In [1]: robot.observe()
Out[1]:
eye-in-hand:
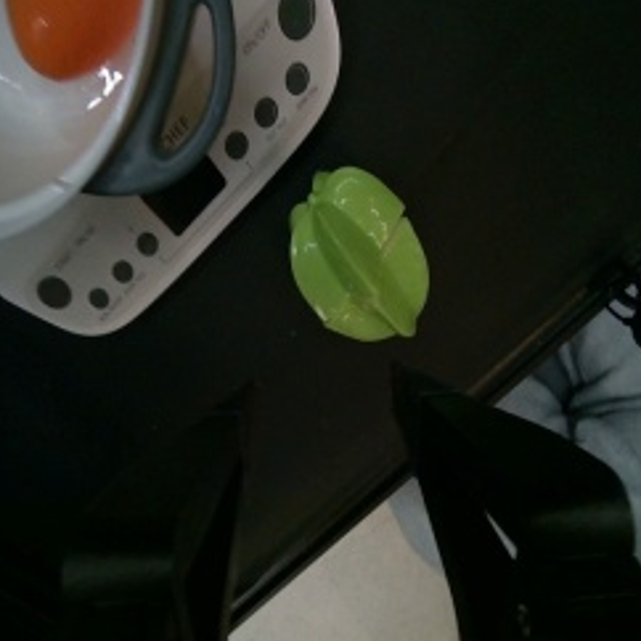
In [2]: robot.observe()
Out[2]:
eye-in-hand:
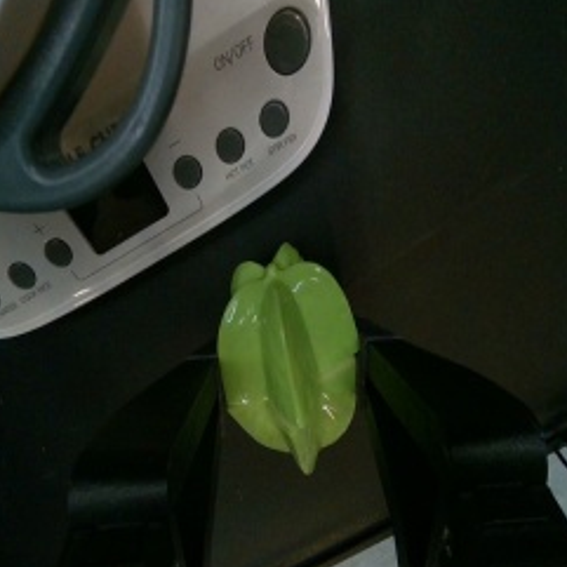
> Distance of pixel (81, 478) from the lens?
2.7 inches
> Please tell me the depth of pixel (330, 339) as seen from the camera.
4.6 inches
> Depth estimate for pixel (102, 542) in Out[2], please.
2.7 inches
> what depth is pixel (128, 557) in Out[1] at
2.7 inches
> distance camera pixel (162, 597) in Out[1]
2.7 inches
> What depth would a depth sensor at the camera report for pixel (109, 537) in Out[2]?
2.7 inches
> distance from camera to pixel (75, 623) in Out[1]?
2.6 inches
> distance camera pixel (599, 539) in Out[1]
2.9 inches
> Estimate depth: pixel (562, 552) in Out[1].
2.8 inches
